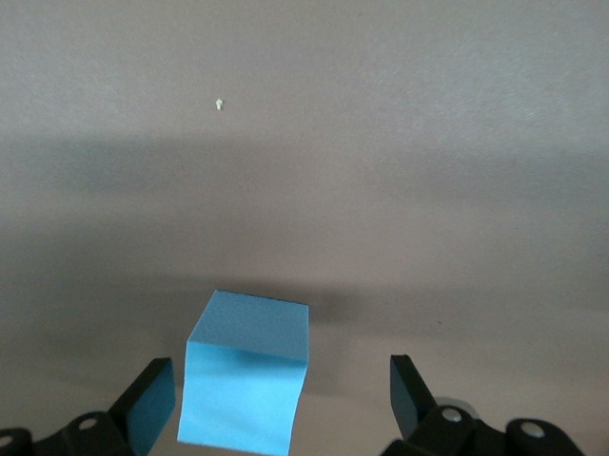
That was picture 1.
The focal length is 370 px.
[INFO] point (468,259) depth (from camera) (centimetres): 22.8
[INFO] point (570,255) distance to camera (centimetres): 22.7
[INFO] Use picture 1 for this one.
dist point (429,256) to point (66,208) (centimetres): 22.2
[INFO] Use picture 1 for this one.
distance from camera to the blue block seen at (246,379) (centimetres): 17.1
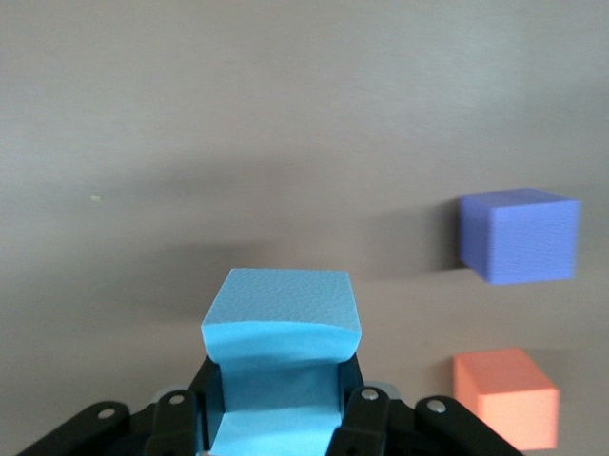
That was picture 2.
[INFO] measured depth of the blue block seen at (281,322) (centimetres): 13.1
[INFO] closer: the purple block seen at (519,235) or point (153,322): purple block seen at (519,235)
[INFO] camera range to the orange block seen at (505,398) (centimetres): 30.3
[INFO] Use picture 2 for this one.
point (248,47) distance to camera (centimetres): 29.0
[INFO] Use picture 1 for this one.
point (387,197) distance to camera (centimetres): 21.8
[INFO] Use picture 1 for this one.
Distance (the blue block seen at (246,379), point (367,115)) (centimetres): 15.2
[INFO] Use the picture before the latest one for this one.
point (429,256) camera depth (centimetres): 22.8
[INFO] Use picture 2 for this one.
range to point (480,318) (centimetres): 34.8
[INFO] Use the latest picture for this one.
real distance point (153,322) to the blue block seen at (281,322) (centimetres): 27.4
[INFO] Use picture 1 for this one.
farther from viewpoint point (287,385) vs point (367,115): point (367,115)
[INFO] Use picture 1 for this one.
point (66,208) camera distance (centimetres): 21.8
